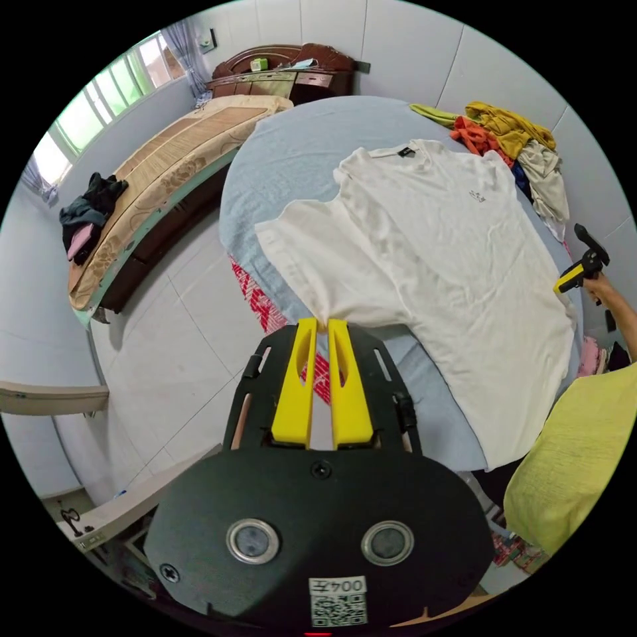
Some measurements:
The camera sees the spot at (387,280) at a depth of 0.291 meters.
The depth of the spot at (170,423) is 1.164 meters.
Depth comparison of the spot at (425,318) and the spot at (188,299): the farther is the spot at (188,299).
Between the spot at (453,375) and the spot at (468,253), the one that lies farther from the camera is the spot at (468,253).
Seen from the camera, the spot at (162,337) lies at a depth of 1.281 meters.
